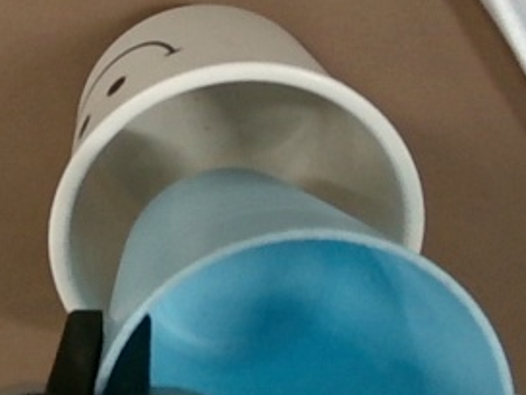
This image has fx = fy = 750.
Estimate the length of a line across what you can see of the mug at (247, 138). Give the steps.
Real size ~ 8.4 cm
Edge pixels: (62, 174), (379, 113)
Apparent size = sqrt((379 - 62)**2 + (174 - 113)**2) = 323 px
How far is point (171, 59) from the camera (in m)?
0.195
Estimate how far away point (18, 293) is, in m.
0.273
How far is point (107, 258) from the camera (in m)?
0.225
